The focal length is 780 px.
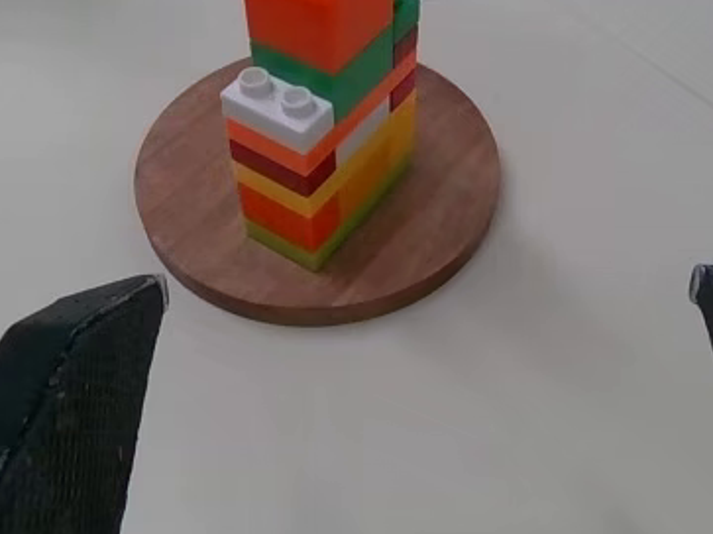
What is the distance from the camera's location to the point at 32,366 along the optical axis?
7.0 centimetres

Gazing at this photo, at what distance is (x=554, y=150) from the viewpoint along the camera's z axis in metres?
0.313

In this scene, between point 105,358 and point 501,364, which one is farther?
point 501,364

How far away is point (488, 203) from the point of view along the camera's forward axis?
0.284m

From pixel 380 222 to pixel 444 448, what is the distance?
0.275 feet

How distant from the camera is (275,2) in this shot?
8.26 inches

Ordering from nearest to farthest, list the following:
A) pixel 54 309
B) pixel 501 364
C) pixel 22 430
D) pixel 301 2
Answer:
pixel 22 430, pixel 54 309, pixel 301 2, pixel 501 364

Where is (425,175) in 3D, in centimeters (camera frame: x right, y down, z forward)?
(2.6, -3.5, 29.2)

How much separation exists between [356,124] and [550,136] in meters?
0.110

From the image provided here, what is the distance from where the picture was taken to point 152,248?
0.935 ft

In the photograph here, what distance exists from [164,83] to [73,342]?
28.4 cm

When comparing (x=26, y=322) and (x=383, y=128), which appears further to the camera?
(x=383, y=128)

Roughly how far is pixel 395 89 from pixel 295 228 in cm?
5.7

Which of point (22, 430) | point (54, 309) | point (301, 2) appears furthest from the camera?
point (301, 2)

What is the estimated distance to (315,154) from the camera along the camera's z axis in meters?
0.229

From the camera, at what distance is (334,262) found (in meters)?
0.270

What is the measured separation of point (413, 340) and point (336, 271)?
3.5cm

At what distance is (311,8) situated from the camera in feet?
0.672

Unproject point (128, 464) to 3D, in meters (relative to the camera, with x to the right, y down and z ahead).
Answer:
(-0.026, 0.022, 0.089)

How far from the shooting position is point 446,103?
0.315 metres

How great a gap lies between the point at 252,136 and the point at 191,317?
0.071 meters

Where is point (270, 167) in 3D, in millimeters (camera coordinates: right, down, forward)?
(-27, -31, 238)

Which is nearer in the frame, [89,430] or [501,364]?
[89,430]
